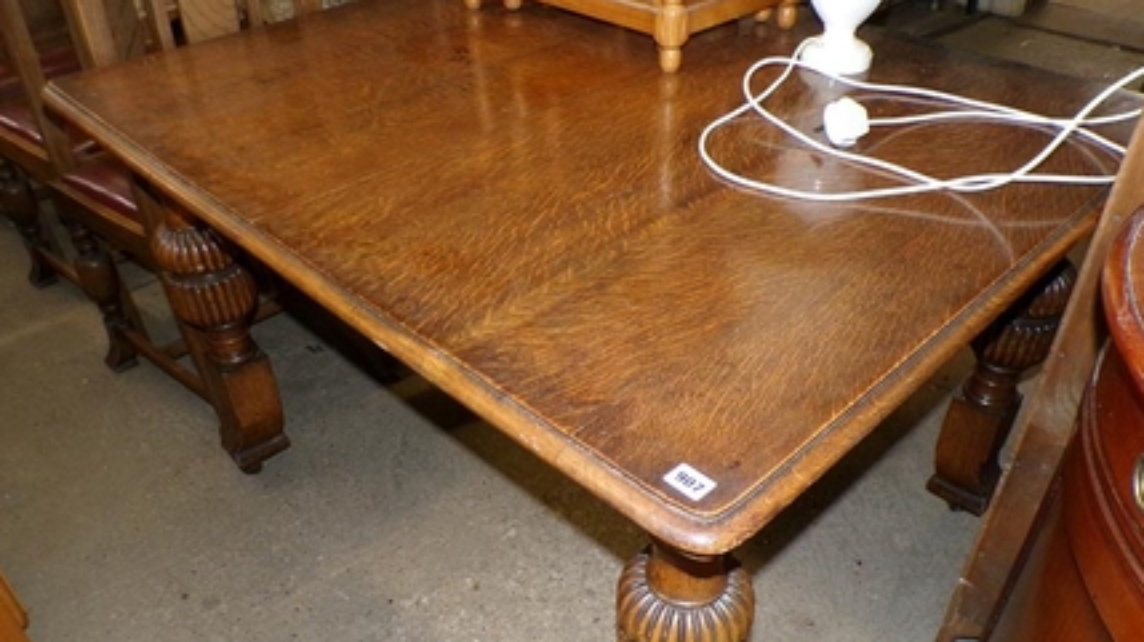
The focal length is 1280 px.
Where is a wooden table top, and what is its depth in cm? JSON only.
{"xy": [601, 230], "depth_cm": 193.6}
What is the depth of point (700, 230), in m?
1.93
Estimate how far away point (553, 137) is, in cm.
219.8
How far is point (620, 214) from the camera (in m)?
1.97
